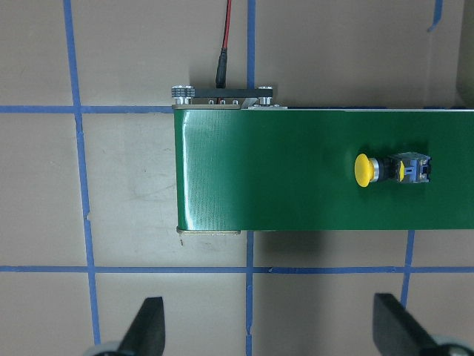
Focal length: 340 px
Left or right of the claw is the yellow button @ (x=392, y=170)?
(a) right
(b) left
a
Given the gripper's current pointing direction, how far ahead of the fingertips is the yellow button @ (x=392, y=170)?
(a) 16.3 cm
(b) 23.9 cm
b
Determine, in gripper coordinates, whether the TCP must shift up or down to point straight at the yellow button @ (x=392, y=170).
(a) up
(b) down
a
